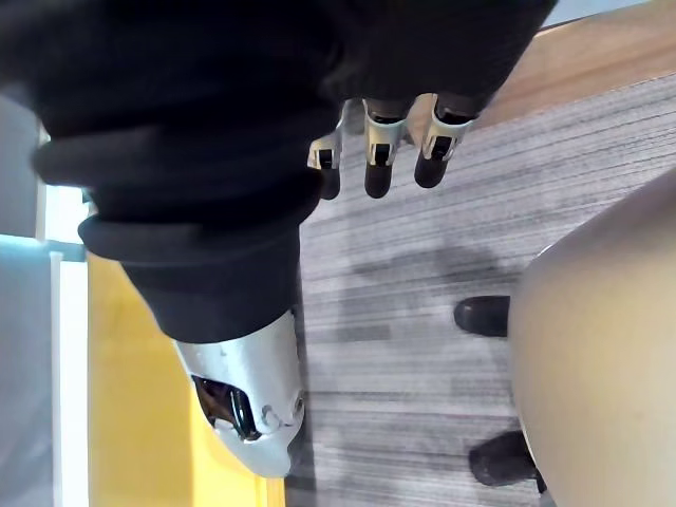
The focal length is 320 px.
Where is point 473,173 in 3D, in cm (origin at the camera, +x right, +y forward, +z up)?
(26.9, 60.6, 16.7)

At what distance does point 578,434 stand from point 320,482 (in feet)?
2.286

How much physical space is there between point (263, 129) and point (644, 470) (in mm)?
115

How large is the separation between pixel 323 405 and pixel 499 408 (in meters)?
0.331

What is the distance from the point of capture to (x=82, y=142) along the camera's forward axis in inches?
1.84

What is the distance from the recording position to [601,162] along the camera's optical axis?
1.741ft

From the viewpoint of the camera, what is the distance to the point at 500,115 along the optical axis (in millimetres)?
573

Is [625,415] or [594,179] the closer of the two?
[625,415]

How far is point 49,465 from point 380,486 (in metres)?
0.794

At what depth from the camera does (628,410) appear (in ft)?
0.302

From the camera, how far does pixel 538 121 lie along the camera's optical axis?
0.573m

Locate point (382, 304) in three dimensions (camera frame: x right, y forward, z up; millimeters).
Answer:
(107, 649, -84)

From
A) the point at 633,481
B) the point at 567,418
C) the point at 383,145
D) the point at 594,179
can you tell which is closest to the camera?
the point at 633,481

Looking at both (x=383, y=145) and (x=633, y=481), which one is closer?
(x=633, y=481)

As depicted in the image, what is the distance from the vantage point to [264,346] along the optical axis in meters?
0.082

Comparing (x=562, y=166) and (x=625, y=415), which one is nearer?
(x=625, y=415)

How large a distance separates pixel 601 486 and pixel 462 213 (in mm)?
571

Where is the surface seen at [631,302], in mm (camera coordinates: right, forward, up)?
(94, 100, -13)

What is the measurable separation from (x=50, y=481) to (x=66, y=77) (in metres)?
1.107

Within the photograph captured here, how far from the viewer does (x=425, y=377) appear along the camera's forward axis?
601 mm

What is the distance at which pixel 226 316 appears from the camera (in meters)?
0.072

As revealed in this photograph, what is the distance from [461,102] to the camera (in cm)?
10.0

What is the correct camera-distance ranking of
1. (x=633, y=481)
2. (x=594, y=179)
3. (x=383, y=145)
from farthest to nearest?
(x=594, y=179), (x=383, y=145), (x=633, y=481)
